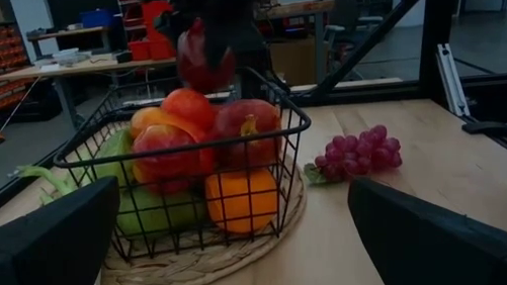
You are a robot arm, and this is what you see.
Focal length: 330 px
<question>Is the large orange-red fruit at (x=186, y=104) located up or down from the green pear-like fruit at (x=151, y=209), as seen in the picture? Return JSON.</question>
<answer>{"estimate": "up"}</answer>
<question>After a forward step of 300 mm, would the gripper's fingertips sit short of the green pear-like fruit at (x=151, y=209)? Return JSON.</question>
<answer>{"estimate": false}</answer>
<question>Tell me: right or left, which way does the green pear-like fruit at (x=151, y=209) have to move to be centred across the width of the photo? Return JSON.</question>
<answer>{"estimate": "right"}</answer>
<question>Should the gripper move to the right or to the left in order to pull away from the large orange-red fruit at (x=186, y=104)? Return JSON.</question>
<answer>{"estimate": "right"}</answer>
